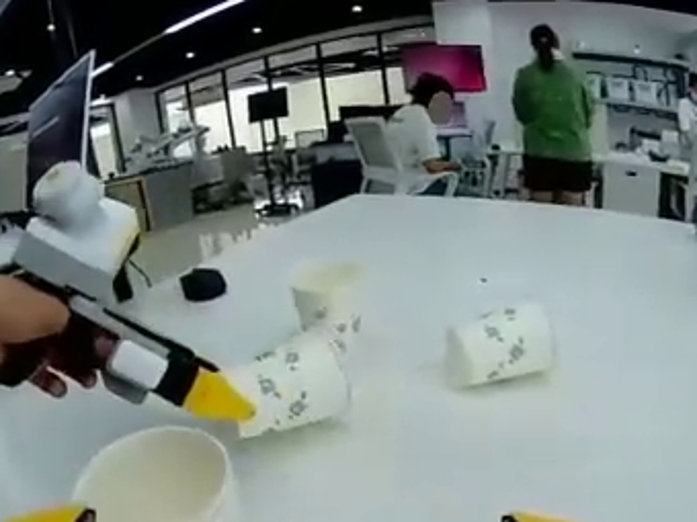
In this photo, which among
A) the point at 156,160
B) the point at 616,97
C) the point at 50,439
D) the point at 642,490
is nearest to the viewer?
the point at 642,490

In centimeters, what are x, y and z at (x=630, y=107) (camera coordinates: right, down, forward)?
(329.1, -185.7, 400.4)

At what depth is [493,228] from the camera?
0.855m

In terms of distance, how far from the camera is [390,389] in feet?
1.202

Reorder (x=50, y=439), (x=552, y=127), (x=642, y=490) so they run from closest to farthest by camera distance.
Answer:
(x=642, y=490) < (x=50, y=439) < (x=552, y=127)

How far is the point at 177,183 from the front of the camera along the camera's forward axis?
486.4cm

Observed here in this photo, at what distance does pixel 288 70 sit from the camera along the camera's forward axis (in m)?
5.605

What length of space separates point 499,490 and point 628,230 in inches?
31.58

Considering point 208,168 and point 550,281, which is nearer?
point 550,281

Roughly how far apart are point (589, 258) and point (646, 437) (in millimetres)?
444

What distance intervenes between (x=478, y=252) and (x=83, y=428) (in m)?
0.629

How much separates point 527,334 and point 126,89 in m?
6.427

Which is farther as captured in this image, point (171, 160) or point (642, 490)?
point (171, 160)

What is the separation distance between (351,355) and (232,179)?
17.066 ft

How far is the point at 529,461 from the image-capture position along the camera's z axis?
0.265 meters

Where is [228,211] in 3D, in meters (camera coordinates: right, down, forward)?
(-1.512, -0.646, 5.343)

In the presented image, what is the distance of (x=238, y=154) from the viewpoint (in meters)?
5.293

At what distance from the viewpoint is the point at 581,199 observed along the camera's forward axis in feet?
7.495

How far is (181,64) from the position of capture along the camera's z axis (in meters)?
5.553

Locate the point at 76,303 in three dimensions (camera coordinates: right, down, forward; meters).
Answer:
(-0.157, 0.022, 0.214)

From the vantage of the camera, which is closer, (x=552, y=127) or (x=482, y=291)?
(x=482, y=291)

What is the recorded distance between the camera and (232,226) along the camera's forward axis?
4.563 m

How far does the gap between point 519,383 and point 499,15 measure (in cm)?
522.4
